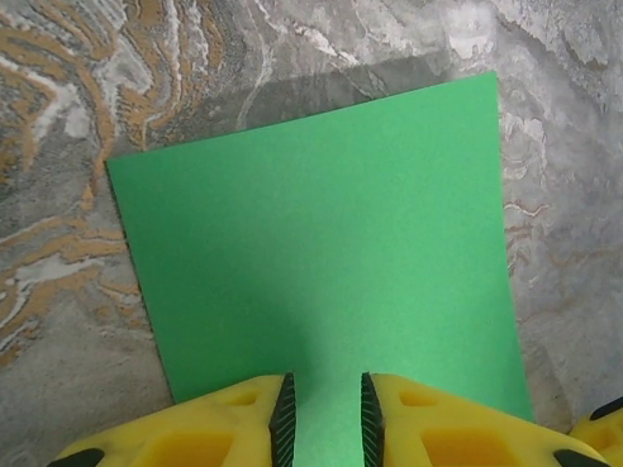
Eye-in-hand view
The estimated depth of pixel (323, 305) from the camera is 10.2 cm.
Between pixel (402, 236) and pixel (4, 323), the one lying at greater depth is pixel (402, 236).
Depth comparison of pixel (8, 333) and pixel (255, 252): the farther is pixel (255, 252).
